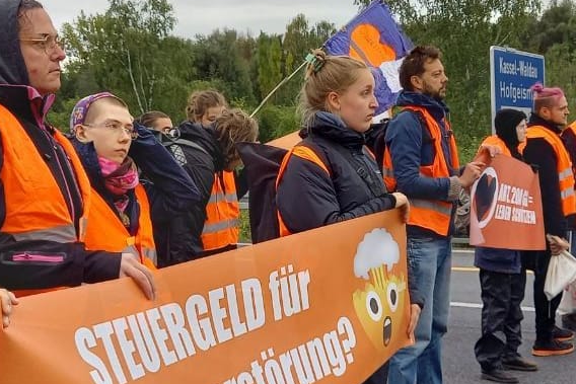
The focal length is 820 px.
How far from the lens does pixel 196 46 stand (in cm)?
6786

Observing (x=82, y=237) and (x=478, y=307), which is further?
(x=478, y=307)

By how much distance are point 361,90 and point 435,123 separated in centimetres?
149

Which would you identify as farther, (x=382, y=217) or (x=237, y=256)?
(x=382, y=217)

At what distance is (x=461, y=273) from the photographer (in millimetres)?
10077

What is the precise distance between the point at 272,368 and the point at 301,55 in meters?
52.6

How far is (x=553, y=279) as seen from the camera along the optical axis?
5.73 meters

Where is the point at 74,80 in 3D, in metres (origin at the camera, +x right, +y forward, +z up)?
(-14.88, 56.87, 7.78)

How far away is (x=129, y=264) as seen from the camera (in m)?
2.27

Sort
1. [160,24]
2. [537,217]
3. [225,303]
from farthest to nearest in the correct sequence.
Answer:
[160,24] → [537,217] → [225,303]

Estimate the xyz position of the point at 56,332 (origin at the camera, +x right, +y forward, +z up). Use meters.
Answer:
(-0.58, 2.03, -0.35)

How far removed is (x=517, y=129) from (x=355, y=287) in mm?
2822

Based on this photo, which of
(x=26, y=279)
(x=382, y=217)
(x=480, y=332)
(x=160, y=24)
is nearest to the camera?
(x=26, y=279)

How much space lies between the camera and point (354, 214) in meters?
3.24

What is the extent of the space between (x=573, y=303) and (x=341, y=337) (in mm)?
4046

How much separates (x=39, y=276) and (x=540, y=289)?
4864 millimetres

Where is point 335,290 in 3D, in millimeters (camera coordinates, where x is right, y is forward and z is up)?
(184, 3184, -383)

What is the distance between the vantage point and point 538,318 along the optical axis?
20.3 feet

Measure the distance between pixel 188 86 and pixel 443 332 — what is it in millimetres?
49121

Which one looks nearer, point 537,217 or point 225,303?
point 225,303

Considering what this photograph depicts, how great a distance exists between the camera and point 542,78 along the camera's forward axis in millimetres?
8595

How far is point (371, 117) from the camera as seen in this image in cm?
334

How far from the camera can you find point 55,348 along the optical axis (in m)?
2.02
